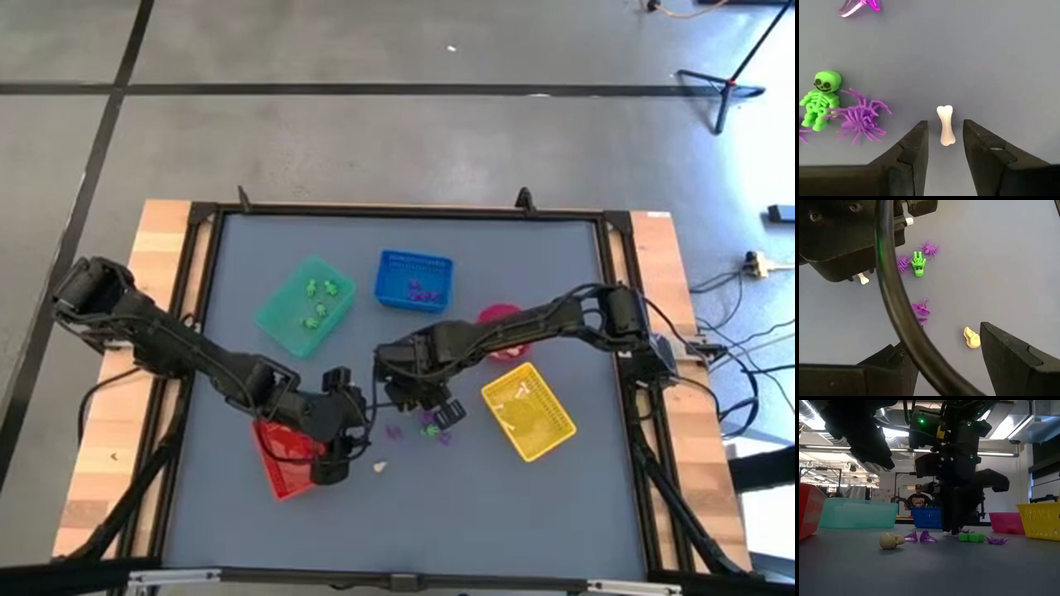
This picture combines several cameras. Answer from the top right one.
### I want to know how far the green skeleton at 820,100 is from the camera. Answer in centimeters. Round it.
10 centimeters

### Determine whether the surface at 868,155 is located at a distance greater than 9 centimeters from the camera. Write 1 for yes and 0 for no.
1

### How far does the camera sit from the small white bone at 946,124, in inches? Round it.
4 inches

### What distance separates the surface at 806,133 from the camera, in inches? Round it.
4 inches

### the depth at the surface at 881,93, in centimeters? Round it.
11 centimeters

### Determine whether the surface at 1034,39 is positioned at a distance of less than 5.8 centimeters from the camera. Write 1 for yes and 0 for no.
0

